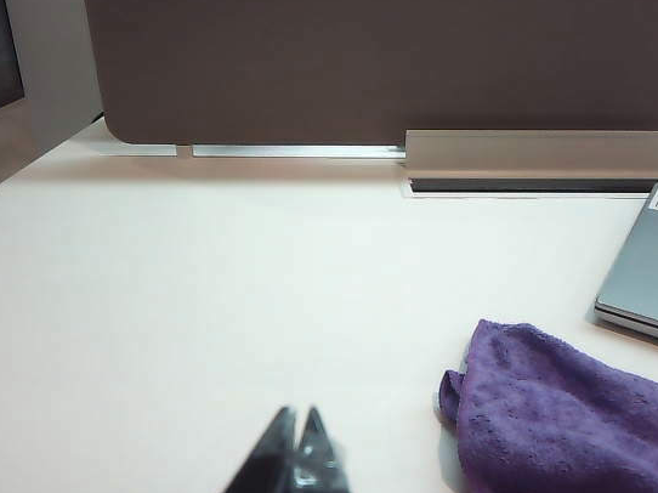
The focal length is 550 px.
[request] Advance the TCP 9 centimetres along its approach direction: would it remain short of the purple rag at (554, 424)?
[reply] Yes
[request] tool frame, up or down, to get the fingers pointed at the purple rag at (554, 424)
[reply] Down
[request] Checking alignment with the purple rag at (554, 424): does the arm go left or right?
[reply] right
